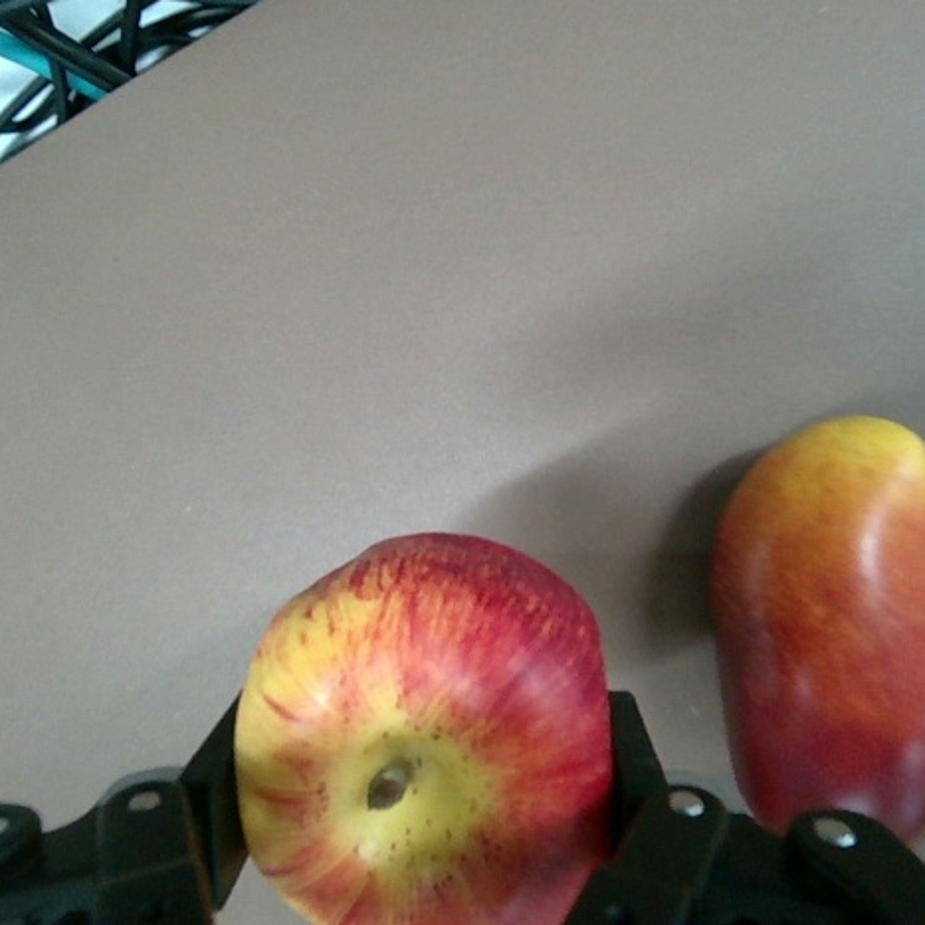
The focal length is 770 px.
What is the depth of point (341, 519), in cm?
26.5
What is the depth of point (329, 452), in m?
0.265
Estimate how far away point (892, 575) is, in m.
0.189
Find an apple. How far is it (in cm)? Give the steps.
Location: (426, 767)
Opposite edges: (236, 728), (609, 728)
Size in pixels = 609 - 236 = 373 px
Real size: about 6.1 cm
Depth = focal length * real size / size in pixels = 770 * 6.1 / 373 = 12.6 cm
